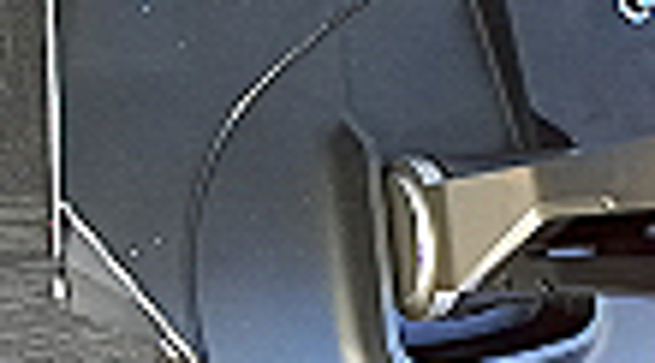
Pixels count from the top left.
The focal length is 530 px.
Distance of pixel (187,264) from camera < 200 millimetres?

No

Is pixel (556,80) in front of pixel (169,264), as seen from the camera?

No

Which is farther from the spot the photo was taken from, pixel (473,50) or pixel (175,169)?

Probably pixel (473,50).

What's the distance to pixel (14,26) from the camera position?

Roughly 690 millimetres from the viewpoint.

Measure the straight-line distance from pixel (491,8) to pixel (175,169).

That's roughly 376 millimetres.

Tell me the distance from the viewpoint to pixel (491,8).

That's 574 millimetres.

